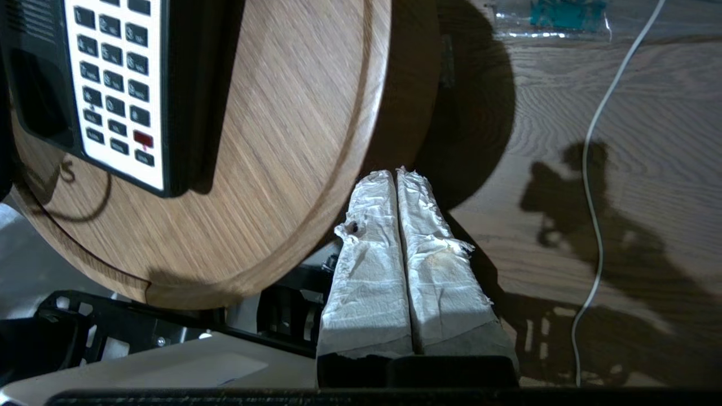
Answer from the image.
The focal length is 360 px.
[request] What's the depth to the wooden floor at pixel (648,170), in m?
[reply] 0.638 meters
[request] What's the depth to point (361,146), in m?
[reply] 0.204 meters
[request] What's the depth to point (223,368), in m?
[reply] 0.362 meters
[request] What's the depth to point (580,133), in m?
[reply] 0.665 meters
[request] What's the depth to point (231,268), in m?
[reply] 0.264 meters
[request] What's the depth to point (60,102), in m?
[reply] 0.239 meters
